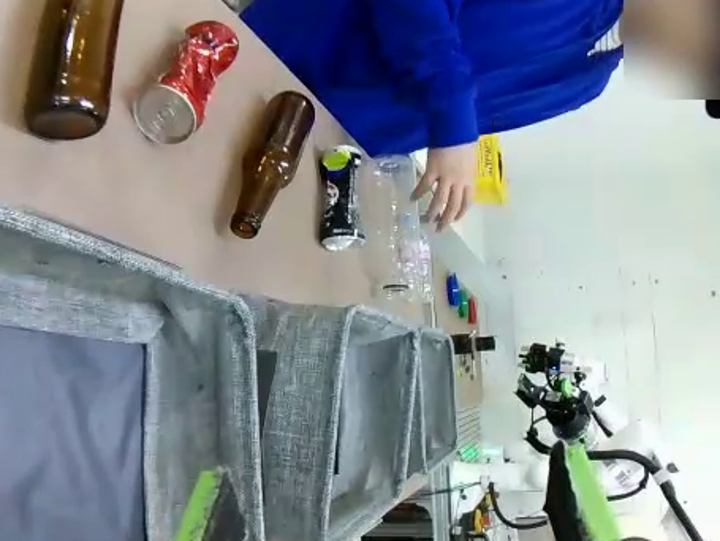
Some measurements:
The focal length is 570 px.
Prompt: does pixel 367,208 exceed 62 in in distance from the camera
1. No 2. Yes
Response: 1

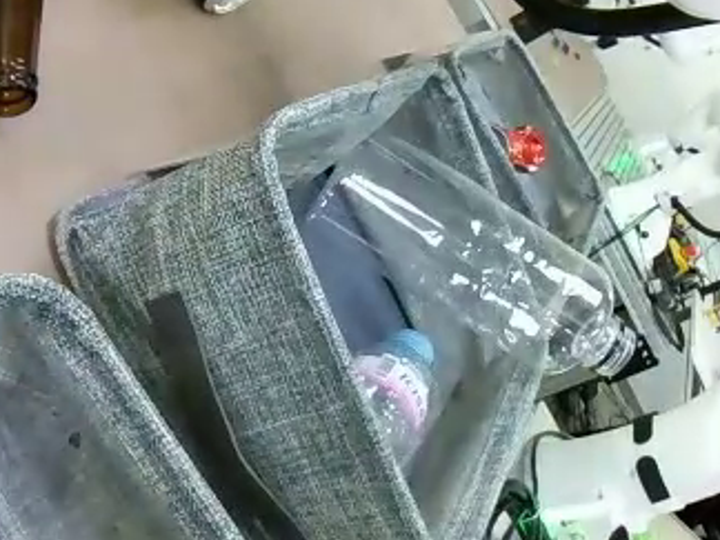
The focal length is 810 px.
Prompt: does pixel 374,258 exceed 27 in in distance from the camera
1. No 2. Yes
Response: 1

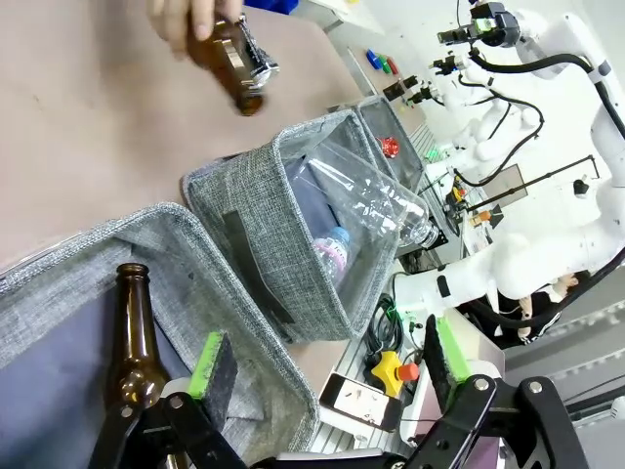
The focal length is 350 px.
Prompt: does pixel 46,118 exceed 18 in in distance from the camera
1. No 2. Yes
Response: 1

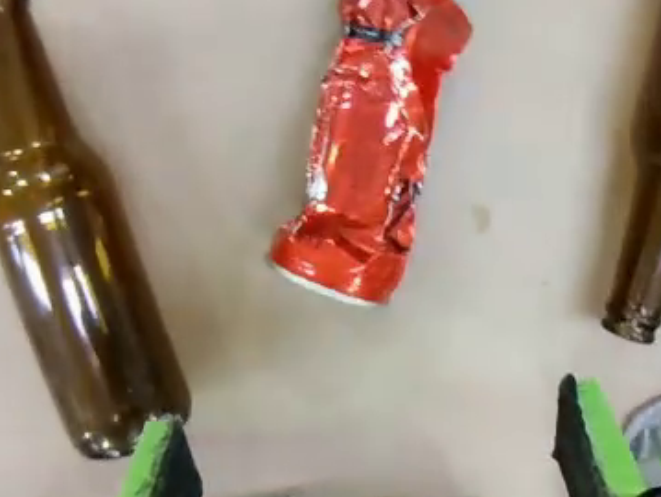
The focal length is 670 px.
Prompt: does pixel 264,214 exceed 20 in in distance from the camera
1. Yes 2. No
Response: 2

